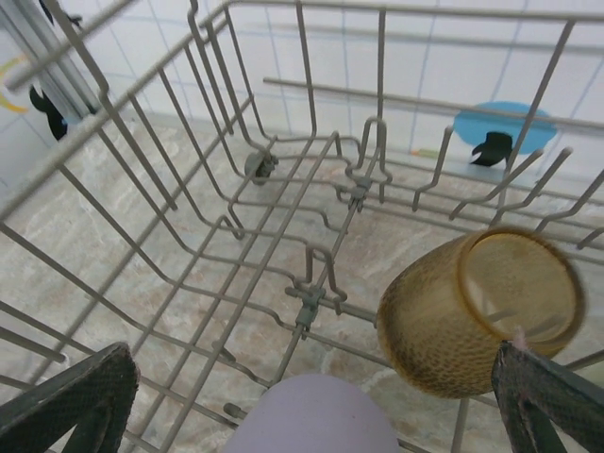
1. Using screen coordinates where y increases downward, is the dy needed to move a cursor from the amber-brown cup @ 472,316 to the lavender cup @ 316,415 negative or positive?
positive
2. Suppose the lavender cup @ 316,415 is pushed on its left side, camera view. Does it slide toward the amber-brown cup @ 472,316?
yes
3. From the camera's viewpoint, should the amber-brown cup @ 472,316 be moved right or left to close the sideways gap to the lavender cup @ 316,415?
left
